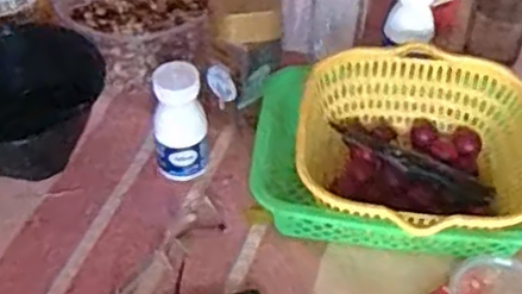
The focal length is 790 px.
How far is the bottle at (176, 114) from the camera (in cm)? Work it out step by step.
Edges: (178, 61), (181, 182)
Physical size ≈ 10.9 cm
Size in the image = √((181 − 178)² + (182 − 61)²) = 121 px
Distance from the camera = focal length × physical size / size in the image = 790 × 10.9 / 121 = 71.2 cm
